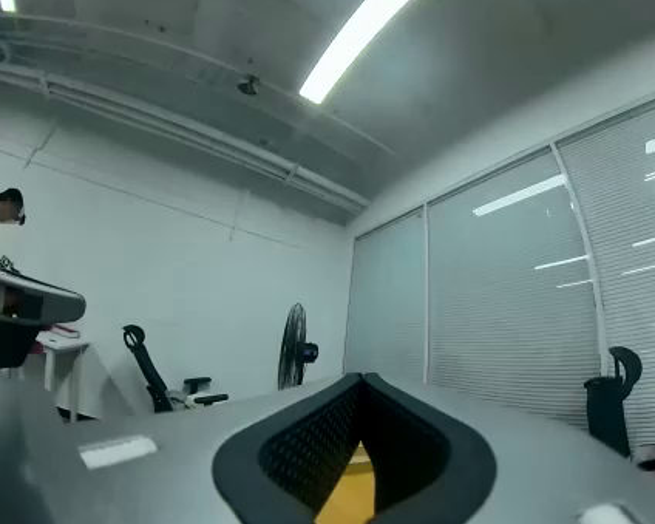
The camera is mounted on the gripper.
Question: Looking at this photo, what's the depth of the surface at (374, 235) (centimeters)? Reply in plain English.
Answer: Somewhere near 233 centimetres.

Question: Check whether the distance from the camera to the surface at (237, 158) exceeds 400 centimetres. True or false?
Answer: false

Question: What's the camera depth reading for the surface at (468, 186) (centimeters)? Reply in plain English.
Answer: Maybe 144 centimetres.

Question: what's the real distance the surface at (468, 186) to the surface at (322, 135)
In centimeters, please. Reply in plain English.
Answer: Roughly 164 centimetres.

